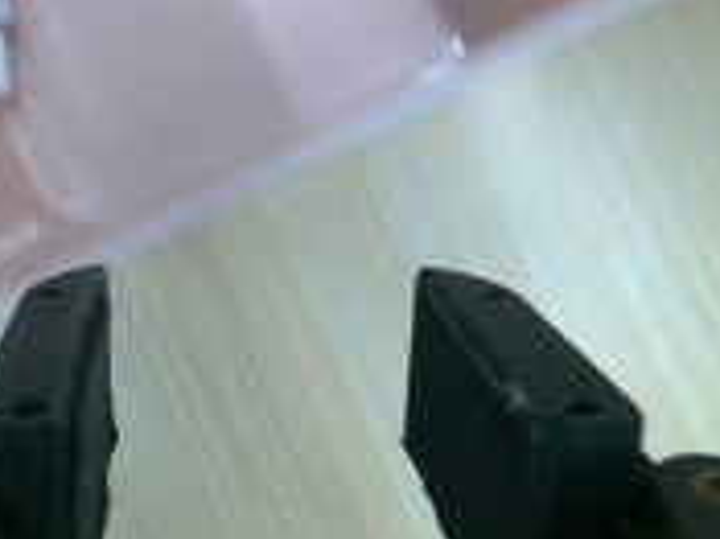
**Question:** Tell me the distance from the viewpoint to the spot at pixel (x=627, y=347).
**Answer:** Estimated at 26.5 centimetres.

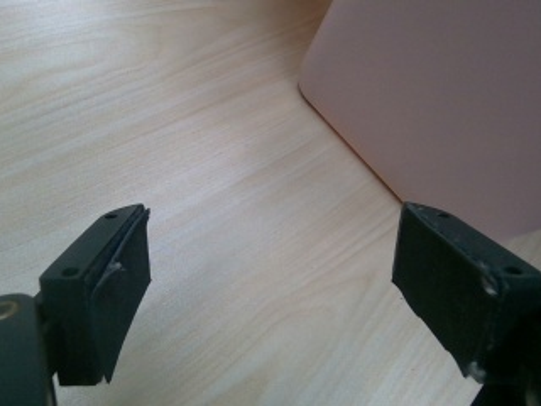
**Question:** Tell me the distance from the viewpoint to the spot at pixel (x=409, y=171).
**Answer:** Estimated at 20.5 centimetres.

